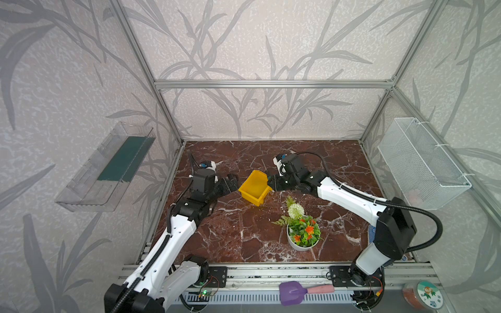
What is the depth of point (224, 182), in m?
0.695
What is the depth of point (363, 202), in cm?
49.3
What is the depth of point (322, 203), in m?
0.959
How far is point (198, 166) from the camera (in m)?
0.685
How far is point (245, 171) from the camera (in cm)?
109.0
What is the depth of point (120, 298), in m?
0.371
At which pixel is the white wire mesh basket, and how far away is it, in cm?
(428, 176), 64.5 cm
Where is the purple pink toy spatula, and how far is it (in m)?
(292, 292), 0.706 m
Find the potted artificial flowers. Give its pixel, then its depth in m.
(304, 230), 0.685 m
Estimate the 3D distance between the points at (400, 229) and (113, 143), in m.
0.971
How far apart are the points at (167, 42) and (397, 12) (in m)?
0.956
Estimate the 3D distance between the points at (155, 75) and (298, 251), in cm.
105.1
